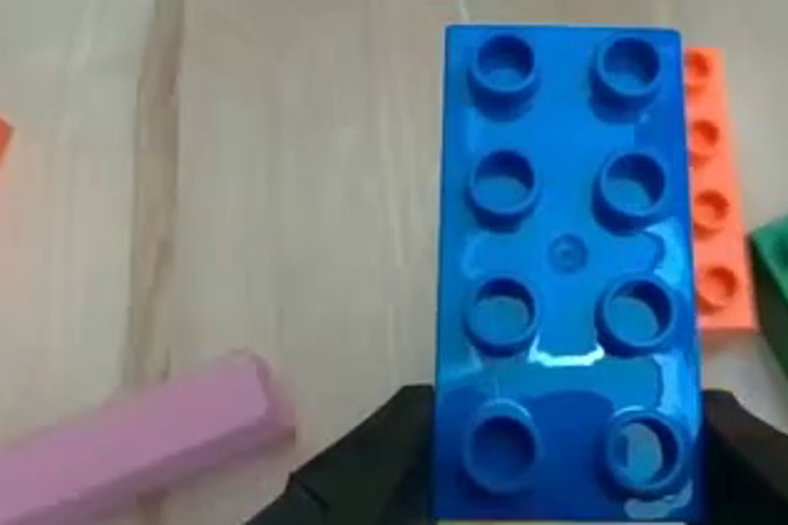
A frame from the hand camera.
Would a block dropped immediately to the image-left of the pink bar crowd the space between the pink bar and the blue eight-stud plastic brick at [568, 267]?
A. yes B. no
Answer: B.
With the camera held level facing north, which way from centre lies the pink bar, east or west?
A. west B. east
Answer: A.
